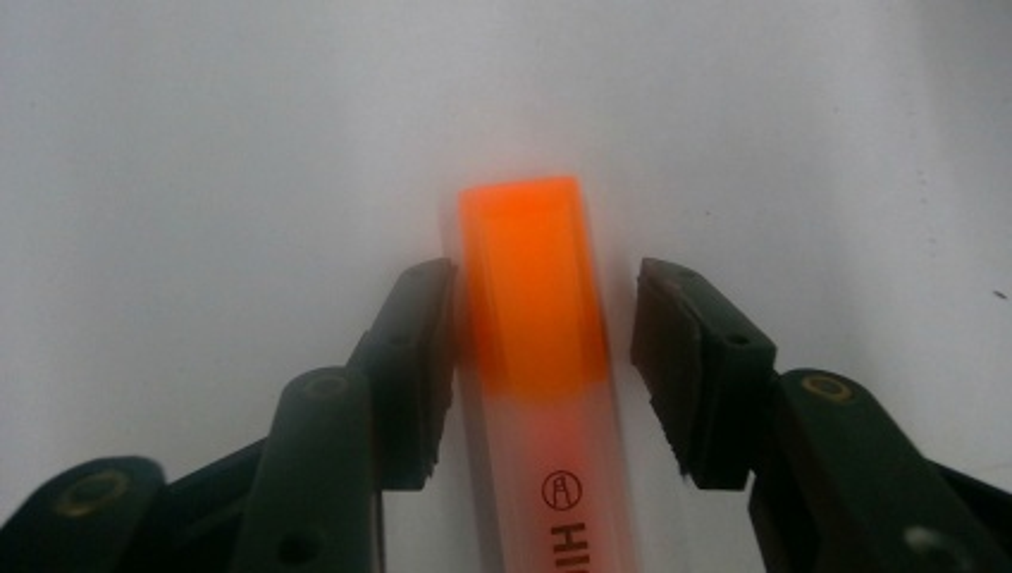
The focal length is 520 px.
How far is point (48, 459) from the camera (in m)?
0.106
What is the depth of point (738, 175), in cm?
11.1
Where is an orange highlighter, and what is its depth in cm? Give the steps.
Pixel: (538, 347)
Edges: (483, 390), (608, 371)
Apparent span = sqrt((608 - 483)**2 + (390 - 371)**2) = 126 px
True span ~ 2.4 cm
Depth = focal length * true span / apparent span = 520 * 2.4 / 126 = 9.9 cm
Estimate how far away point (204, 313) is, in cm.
10.8
